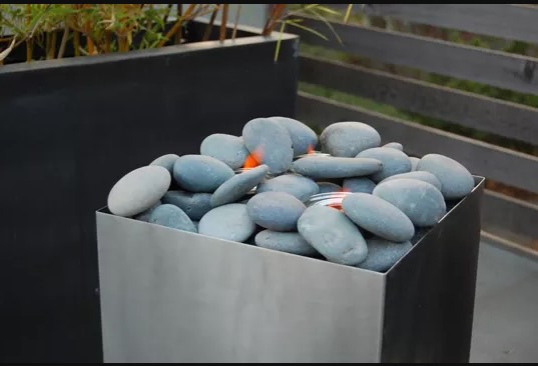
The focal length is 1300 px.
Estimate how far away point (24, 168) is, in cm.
250.2
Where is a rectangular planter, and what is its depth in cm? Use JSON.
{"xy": [286, 297], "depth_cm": 176.3}
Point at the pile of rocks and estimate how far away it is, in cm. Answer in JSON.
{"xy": [298, 192], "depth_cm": 194.2}
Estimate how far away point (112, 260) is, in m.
1.904
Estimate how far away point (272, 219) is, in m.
1.833
